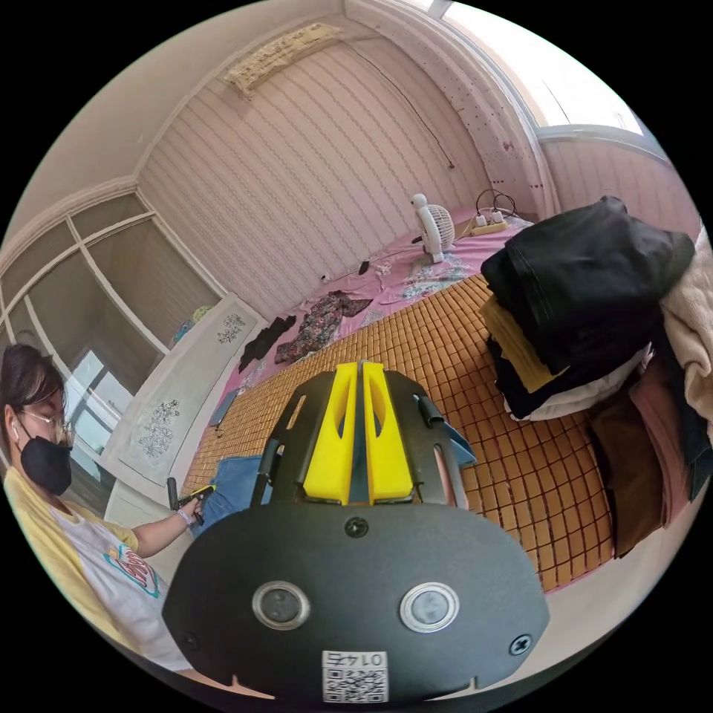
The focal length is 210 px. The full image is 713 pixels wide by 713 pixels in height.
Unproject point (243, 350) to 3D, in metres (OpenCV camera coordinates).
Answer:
(-0.948, -0.108, 1.592)

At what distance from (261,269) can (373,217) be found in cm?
114.6

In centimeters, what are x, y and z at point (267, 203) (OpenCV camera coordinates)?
(-77.3, -137.3, 138.7)

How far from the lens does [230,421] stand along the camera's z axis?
3.380 ft

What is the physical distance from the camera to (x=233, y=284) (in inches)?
73.91

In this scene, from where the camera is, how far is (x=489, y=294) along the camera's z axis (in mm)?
544

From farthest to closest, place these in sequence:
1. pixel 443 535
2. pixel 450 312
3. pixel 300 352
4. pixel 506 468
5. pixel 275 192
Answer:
pixel 275 192
pixel 300 352
pixel 450 312
pixel 506 468
pixel 443 535

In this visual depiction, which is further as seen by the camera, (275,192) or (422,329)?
(275,192)

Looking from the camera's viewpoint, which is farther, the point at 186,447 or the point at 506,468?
the point at 186,447

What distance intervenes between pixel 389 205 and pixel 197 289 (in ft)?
6.728

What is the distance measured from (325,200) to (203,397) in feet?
5.949

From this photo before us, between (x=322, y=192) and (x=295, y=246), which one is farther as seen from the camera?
(x=295, y=246)

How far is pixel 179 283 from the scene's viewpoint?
63.48 inches

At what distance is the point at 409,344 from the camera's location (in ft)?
2.018

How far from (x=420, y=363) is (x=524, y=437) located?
317 mm

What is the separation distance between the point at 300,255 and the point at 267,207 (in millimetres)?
537

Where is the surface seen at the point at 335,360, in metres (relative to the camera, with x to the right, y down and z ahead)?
(-0.086, -0.013, 0.801)

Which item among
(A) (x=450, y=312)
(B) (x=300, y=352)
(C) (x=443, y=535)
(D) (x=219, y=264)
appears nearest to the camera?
(C) (x=443, y=535)

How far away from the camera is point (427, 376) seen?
0.495 meters

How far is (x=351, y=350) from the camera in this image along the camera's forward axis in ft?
2.562

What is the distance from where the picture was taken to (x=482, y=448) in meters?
0.309

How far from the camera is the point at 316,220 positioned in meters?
1.523

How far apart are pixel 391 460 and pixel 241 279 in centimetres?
233.5
